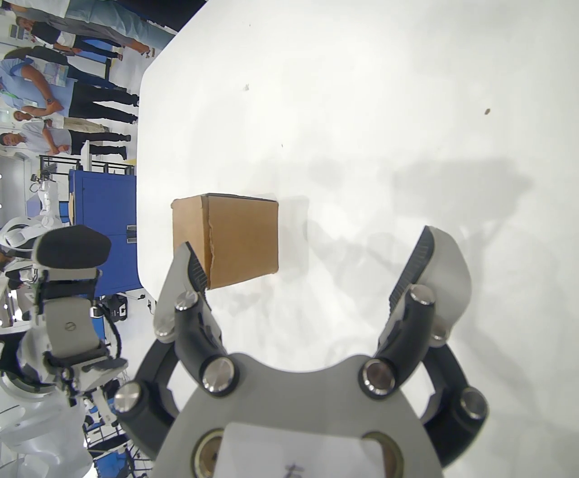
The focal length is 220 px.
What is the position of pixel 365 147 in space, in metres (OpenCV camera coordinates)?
(0.051, -0.062, 0.175)

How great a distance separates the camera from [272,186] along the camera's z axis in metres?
0.24

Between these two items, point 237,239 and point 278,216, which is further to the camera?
point 278,216

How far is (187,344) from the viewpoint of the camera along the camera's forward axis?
0.06 meters

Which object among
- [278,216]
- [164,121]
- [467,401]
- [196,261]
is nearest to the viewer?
[467,401]

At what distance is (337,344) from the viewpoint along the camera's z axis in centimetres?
19.6

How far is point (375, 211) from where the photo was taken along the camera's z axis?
17.1cm

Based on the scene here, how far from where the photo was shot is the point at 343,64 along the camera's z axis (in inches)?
7.29

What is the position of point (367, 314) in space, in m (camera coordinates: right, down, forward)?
(0.053, 0.073, 0.177)

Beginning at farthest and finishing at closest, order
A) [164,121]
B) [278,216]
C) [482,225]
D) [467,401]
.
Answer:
[164,121], [278,216], [482,225], [467,401]

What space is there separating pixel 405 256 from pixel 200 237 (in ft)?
0.54

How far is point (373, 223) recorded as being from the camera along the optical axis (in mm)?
172

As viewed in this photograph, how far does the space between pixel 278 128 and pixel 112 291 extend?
1.30 metres

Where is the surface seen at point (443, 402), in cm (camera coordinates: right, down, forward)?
(4.5, 5.7, 6.6)

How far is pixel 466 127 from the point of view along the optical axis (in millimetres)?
133

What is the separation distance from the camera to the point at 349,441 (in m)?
0.04

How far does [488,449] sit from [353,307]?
0.407ft

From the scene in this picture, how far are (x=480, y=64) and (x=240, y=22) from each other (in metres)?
0.30

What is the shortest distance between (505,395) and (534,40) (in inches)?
8.18

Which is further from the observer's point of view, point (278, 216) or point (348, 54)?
point (278, 216)

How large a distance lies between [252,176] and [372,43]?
6.83 inches

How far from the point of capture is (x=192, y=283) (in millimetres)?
91

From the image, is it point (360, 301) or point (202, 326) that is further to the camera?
point (360, 301)
